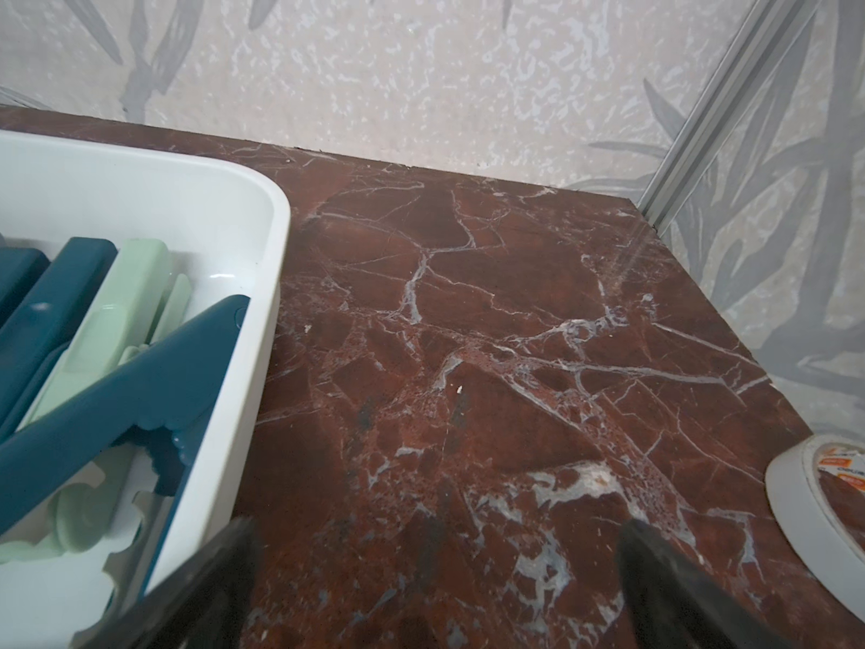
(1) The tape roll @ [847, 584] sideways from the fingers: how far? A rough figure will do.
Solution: Measured sideways from the fingers, the position of the tape roll @ [847, 584] is 20 cm to the right.
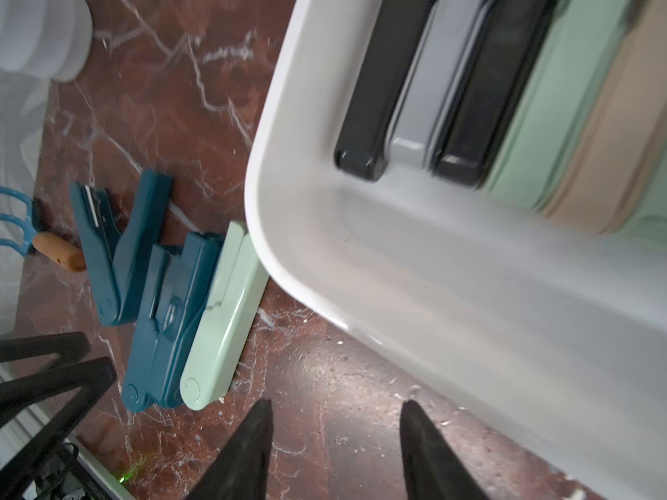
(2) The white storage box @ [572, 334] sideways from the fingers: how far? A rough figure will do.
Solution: Measured sideways from the fingers, the position of the white storage box @ [572, 334] is 13 cm to the right.
